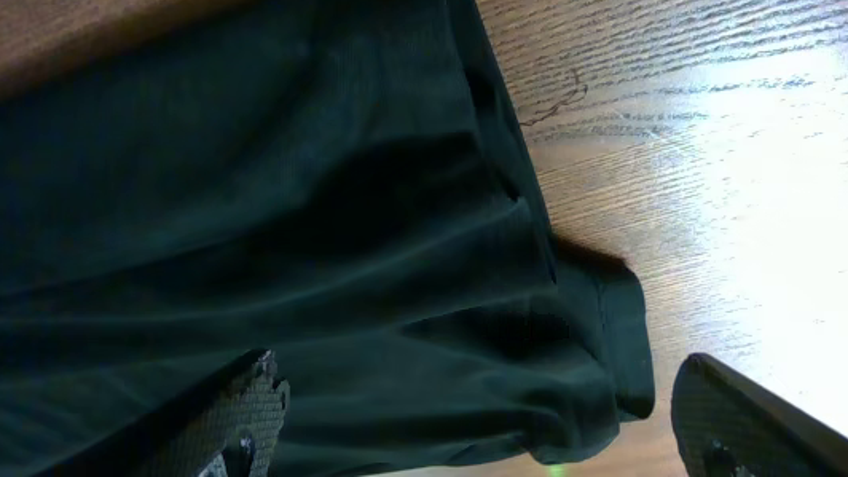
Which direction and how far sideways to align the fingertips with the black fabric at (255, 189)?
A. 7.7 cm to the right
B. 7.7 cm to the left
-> B
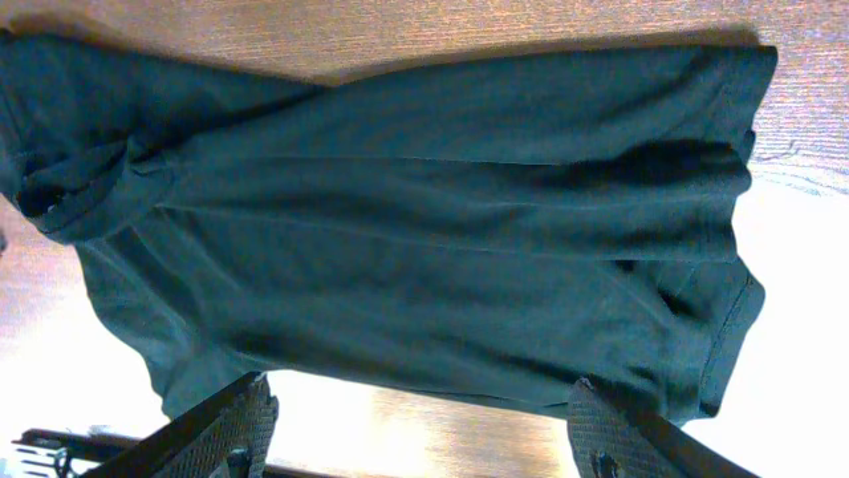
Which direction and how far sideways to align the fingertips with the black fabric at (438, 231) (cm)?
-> 1.2 cm to the right
